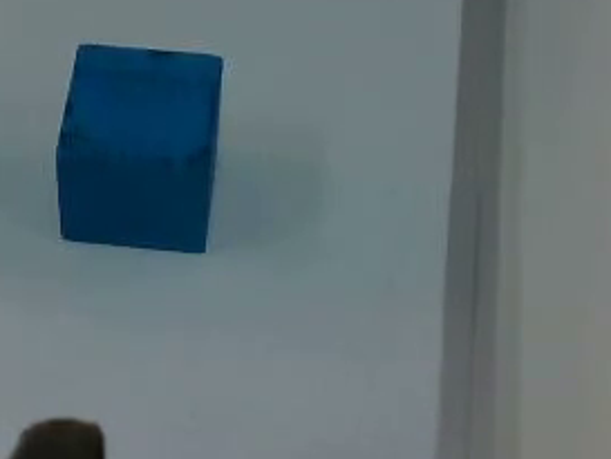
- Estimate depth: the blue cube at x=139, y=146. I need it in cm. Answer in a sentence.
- The blue cube at x=139, y=146 appears at a camera distance of 43.1 centimeters.
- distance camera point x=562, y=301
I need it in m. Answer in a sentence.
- Measured from the camera, point x=562, y=301 is 0.476 meters away.
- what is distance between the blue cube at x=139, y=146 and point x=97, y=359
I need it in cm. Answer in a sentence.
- The distance from the blue cube at x=139, y=146 to point x=97, y=359 is 7.1 centimeters.
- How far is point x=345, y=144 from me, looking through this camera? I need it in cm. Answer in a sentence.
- Point x=345, y=144 lies at roughly 50.6 centimeters from the camera.
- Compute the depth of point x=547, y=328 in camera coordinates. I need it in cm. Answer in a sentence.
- Along the camera's viewing axis, point x=547, y=328 is 46.9 centimeters out.
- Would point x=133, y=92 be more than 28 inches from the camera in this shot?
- Nope.
